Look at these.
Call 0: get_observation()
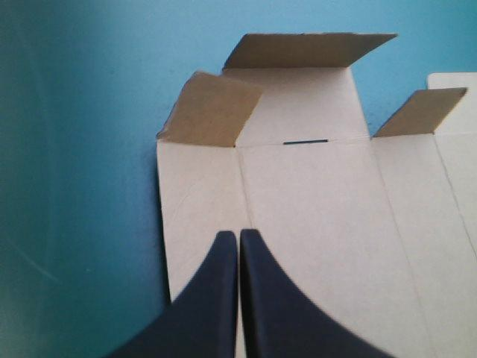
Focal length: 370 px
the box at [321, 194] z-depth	43.4 cm
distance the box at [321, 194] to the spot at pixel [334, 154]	5.9 cm
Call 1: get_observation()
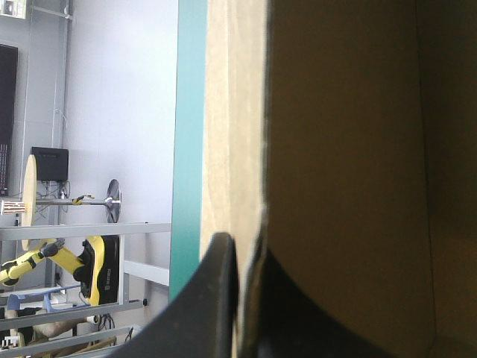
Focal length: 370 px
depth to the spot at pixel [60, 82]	412.4 cm
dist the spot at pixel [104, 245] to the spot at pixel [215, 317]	232.2 cm
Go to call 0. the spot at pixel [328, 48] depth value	45.5 cm
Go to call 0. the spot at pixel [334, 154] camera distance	45.9 cm
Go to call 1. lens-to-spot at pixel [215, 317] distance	7.1 cm
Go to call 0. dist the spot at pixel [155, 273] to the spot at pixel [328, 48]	32.7 cm
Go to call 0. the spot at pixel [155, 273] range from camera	35.8 cm
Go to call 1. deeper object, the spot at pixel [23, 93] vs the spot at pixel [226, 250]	The spot at pixel [23, 93]
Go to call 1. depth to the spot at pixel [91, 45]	351.5 cm
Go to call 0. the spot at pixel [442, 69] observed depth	57.0 cm
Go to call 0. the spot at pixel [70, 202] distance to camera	36.2 cm
